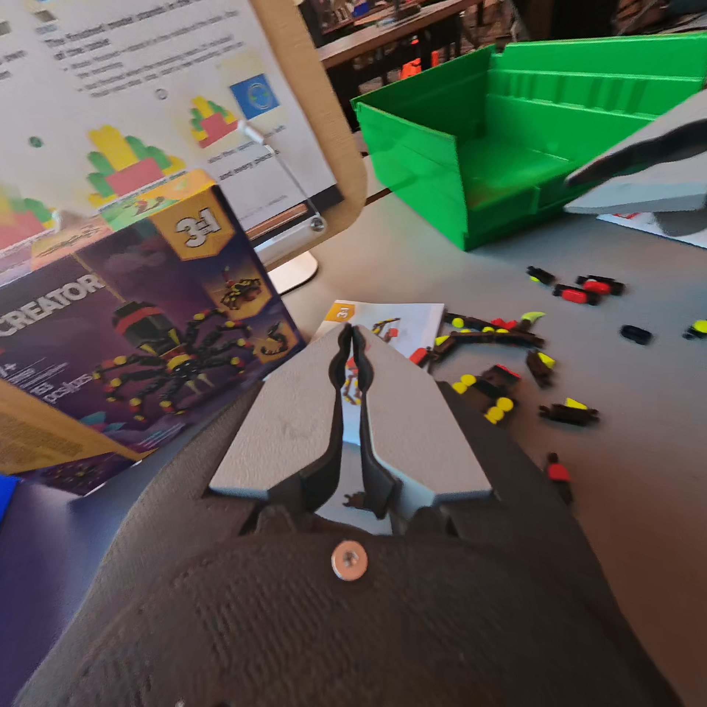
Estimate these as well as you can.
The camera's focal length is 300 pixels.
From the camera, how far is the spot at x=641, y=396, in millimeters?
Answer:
169 mm.
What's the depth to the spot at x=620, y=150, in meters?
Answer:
0.179 m or so.
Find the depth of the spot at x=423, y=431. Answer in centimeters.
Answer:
About 7.8 cm from the camera.
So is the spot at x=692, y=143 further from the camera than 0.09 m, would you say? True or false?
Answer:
True.
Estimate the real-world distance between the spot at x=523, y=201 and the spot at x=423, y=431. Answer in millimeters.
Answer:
Roughly 263 mm in a straight line.
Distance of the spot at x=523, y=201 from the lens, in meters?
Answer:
That's 0.254 m.
